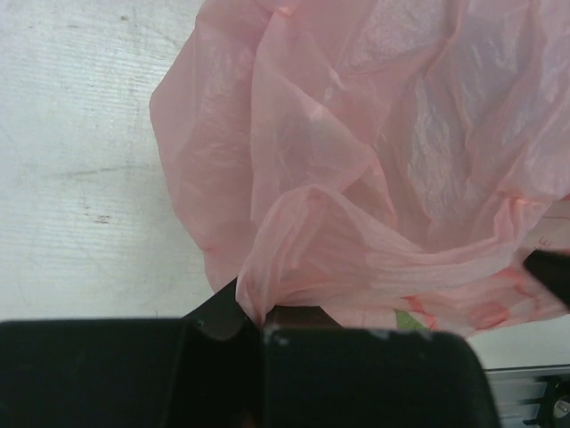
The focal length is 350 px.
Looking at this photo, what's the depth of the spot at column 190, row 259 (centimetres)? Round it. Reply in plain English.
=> The distance between the lens and the spot at column 190, row 259 is 26 centimetres.
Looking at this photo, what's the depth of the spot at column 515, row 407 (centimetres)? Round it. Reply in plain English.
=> The distance between the lens and the spot at column 515, row 407 is 40 centimetres.
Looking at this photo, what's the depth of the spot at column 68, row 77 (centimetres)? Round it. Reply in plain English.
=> The distance between the lens and the spot at column 68, row 77 is 22 centimetres.
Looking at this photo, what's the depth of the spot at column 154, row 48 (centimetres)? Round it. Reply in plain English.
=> The distance between the lens and the spot at column 154, row 48 is 23 centimetres.
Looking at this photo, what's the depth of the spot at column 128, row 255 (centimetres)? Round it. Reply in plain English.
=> The distance between the lens and the spot at column 128, row 255 is 25 centimetres.
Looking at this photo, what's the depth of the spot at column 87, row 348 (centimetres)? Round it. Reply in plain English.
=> The distance between the lens and the spot at column 87, row 348 is 3 centimetres.
